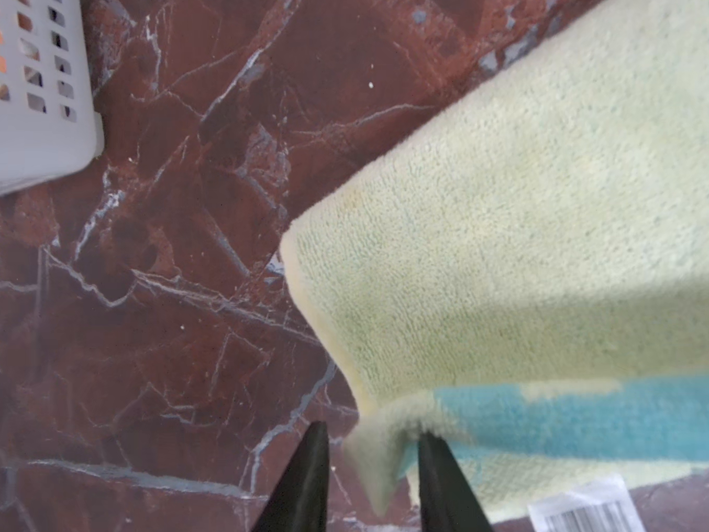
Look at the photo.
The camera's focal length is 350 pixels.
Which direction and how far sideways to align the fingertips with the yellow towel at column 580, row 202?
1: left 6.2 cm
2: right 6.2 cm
2: right 6.2 cm
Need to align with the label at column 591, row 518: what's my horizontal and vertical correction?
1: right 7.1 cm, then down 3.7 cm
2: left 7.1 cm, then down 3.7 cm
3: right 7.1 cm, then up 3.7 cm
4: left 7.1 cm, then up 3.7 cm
1: right 7.1 cm, then down 3.7 cm
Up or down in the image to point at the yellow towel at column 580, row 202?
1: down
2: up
2: up
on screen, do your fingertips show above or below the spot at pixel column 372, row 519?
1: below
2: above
2: above
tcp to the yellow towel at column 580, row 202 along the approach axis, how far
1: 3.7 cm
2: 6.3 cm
1: 3.7 cm
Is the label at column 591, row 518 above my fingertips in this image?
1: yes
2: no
2: no
